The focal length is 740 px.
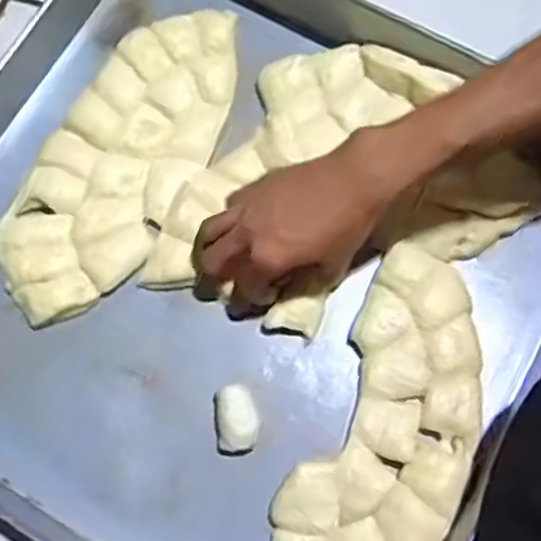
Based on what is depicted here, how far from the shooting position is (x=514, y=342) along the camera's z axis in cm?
56.7

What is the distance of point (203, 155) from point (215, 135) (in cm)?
1.9

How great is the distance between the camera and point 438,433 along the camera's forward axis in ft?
1.74

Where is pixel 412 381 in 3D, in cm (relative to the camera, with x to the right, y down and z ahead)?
(10.1, 7.9, 53.6)

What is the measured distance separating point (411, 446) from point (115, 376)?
22.2 centimetres

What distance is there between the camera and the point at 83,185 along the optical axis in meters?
0.57

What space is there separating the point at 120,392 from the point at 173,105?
233 millimetres

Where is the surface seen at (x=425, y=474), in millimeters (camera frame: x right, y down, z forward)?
(107, 140, 521)

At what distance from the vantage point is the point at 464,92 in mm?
457

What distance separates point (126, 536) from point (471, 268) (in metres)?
0.33

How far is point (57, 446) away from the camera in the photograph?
541mm

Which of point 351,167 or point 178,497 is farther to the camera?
point 178,497

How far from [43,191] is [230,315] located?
0.18 metres

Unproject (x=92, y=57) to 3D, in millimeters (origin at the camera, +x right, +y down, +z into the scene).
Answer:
(-150, -180, 618)

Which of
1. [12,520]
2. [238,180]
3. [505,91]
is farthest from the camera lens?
[238,180]

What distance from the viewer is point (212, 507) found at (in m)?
0.53

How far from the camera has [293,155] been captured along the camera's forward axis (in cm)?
58.5

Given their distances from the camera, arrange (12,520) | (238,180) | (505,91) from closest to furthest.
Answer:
(505,91)
(12,520)
(238,180)

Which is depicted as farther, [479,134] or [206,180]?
[206,180]

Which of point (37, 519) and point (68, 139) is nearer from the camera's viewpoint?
point (37, 519)

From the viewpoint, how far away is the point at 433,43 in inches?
22.22

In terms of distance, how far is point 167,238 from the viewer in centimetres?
56.6

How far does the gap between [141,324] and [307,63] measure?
9.67 inches
